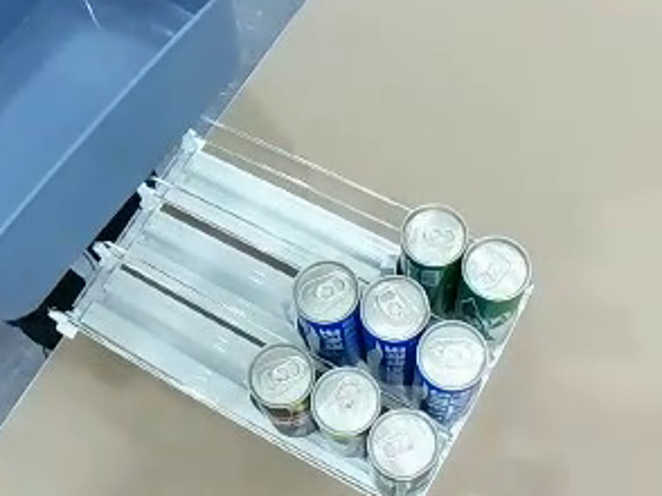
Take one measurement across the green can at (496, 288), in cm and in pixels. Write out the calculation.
Actual size ~ 4.9 cm
Edges: (462, 270), (520, 300)
Size in pixels = sqrt((520 - 462)**2 + (300 - 270)**2) = 65 px
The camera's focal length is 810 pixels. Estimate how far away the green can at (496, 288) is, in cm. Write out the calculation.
Depth = focal length * actual size / size in pixels = 810 * 4.9 / 65 = 61.1 cm
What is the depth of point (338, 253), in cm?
75.7
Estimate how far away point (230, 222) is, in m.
0.789
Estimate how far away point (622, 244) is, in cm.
71.3
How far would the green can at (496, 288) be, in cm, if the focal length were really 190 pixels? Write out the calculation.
Depth = focal length * actual size / size in pixels = 190 * 4.9 / 65 = 14.3 cm
